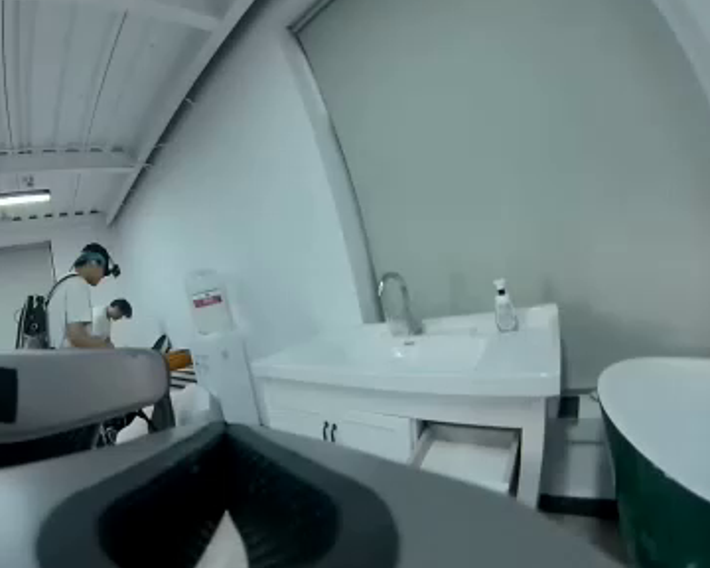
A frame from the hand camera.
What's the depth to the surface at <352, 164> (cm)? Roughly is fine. 146 cm.
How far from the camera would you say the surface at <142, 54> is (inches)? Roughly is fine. 52 in.
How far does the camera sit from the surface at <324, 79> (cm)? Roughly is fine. 145 cm.
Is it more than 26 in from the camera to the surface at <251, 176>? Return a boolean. True
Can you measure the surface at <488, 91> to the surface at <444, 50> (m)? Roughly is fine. 0.26 m.
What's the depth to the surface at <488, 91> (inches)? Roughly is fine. 43 in.
